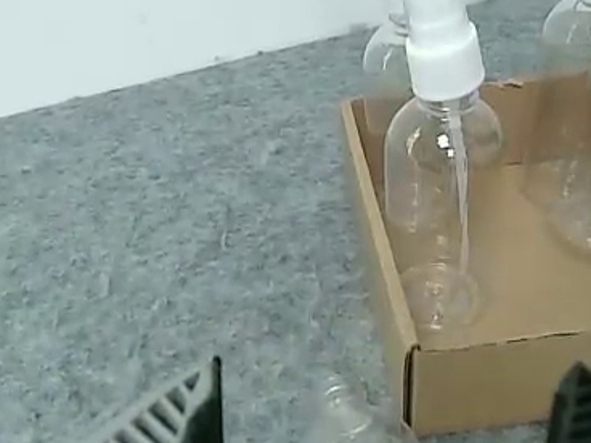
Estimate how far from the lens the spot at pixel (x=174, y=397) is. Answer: Around 11.1 cm.
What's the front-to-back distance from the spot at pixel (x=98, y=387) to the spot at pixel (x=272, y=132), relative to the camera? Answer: The gap is 14.8 cm.
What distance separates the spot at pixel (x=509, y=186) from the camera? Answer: I'd say 41.7 cm.
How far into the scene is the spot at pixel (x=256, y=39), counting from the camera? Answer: I'd estimate 59.5 cm.
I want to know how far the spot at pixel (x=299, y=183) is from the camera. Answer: 44.8 cm, roughly.
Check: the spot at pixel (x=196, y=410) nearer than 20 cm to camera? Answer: Yes.
